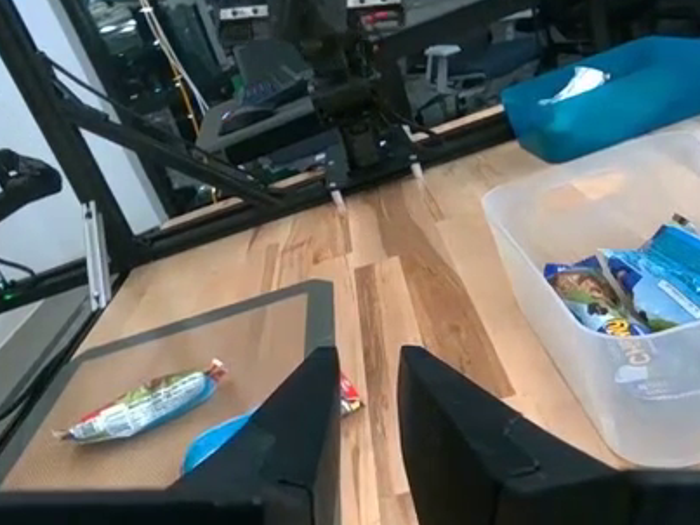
lens-to-surface at (x=172, y=425) distance (inches) ... 16
range to the surface at (x=541, y=91) (inches) ... 27
the surface at (x=80, y=185) camera distance (inches) ... 29
3D dist the surface at (x=438, y=273) to the surface at (x=191, y=329) (inches) ... 10
larger camera distance the surface at (x=311, y=329) or the surface at (x=191, y=329) ... surface at (x=191, y=329)
